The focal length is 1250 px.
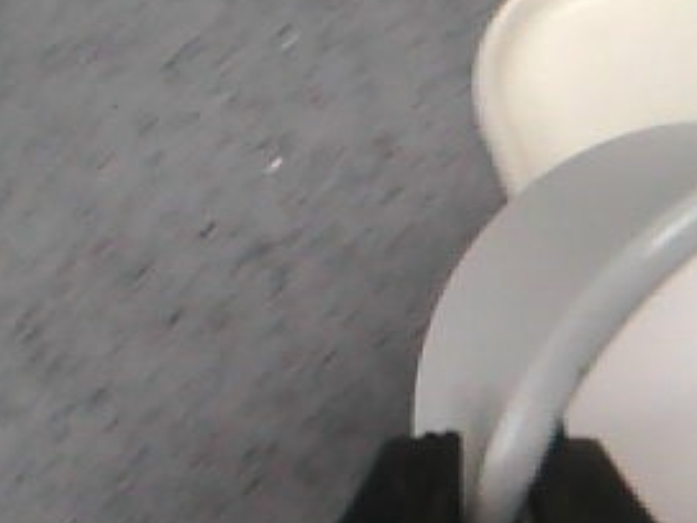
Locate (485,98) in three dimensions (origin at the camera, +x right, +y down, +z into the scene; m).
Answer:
(0.037, -0.045, 0.341)

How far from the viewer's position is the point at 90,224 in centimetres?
36.8

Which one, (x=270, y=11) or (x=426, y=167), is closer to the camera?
(x=426, y=167)

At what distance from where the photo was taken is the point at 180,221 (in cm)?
36.3

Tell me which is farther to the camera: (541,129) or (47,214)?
(47,214)

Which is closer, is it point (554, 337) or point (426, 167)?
point (554, 337)

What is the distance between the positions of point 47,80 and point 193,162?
0.053m

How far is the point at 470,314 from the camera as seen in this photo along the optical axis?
0.201 m

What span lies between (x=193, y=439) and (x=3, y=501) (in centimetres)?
5.3

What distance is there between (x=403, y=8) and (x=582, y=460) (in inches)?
10.74

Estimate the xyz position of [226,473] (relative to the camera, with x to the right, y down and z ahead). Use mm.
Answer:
(-32, 56, 341)

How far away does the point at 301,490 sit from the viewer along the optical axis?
1.101 feet

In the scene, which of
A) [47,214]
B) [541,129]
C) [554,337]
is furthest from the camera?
[47,214]

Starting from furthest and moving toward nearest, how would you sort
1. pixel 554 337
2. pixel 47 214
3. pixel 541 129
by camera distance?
1. pixel 47 214
2. pixel 541 129
3. pixel 554 337

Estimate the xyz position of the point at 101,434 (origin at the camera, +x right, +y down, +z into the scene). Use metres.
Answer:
(-0.066, 0.046, 0.350)

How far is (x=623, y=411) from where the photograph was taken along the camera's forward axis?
0.639 feet

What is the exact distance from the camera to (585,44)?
0.351m

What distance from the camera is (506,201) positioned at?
1.132 feet

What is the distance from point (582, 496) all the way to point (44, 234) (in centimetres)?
28.7

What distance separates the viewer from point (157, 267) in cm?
36.0

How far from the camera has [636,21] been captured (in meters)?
0.349

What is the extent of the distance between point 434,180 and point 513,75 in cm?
3.7

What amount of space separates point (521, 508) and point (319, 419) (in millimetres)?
232
